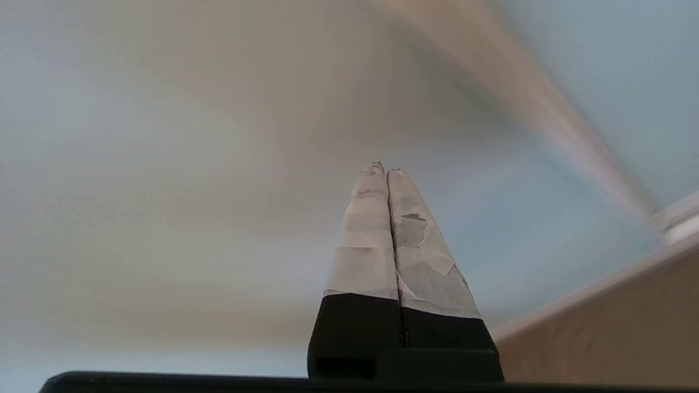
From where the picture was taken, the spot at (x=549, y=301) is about 531 mm away.
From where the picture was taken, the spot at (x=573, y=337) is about 619 mm away.
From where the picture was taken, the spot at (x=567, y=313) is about 634 mm away.
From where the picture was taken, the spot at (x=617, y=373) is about 567 mm away.
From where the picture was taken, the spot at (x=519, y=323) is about 564 mm away.
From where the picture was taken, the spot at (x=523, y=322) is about 564 mm away.
